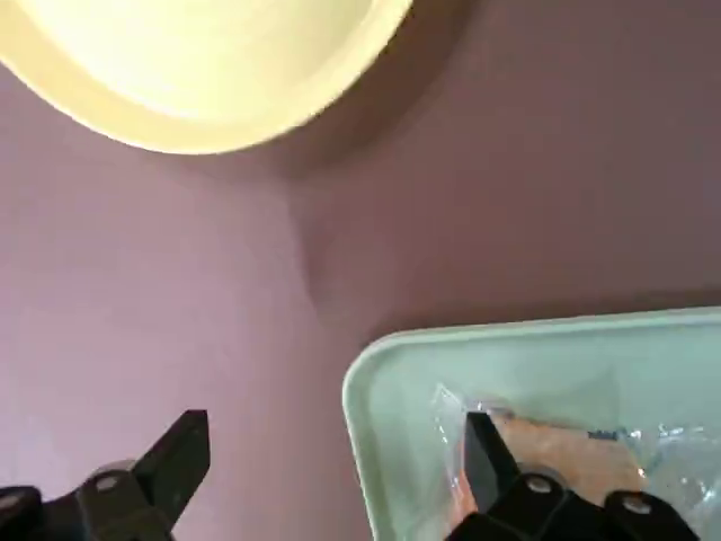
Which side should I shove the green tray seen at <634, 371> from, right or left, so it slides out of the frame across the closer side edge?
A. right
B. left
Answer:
B.
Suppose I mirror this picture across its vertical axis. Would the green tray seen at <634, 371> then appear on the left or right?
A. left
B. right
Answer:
A.
